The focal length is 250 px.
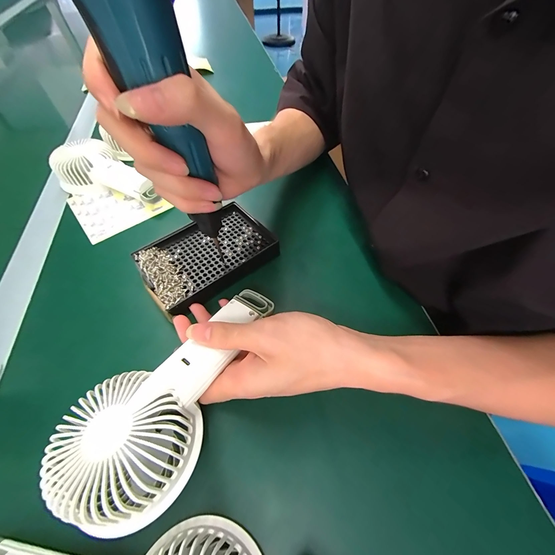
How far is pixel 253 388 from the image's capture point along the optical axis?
6.61 inches

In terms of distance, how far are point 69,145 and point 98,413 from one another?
1.275 feet

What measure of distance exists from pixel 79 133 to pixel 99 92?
0.496 meters

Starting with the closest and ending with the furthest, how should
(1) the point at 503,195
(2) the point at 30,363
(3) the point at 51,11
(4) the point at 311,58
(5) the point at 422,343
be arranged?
(1) the point at 503,195 < (5) the point at 422,343 < (2) the point at 30,363 < (4) the point at 311,58 < (3) the point at 51,11

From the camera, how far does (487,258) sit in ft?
0.622

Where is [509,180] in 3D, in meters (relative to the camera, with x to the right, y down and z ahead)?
(0.142, -0.059, 0.155)

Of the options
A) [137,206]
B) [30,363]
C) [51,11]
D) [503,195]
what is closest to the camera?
[503,195]

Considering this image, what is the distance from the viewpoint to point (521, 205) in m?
0.151

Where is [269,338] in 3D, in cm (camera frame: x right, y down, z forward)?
(-0.5, 4.1, 16.9)

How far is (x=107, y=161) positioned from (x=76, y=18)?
155.6cm

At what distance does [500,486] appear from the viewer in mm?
192

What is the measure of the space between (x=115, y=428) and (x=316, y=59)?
0.390 meters

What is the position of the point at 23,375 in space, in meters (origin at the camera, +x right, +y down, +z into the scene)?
(-0.231, 0.089, 0.231)

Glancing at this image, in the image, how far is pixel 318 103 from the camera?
0.316 metres

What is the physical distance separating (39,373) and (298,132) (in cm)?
36.6

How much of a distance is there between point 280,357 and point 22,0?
68.56 inches

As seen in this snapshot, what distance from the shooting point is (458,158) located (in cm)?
17.8

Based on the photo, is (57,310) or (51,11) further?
(51,11)

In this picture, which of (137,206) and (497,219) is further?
(137,206)

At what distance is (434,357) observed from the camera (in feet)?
0.581

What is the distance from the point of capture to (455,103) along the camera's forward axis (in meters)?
0.163

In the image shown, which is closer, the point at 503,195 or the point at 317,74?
the point at 503,195

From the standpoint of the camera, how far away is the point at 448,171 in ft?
0.612
